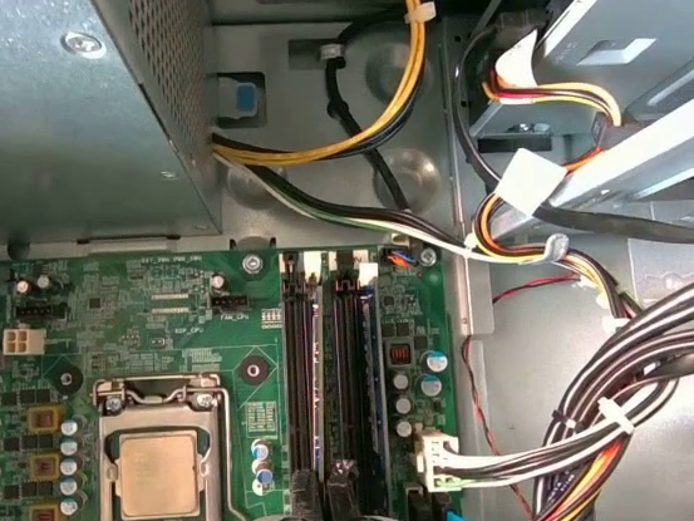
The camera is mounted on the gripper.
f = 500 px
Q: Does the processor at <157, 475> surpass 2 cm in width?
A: Yep.
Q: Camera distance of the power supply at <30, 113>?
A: 10.1 cm.
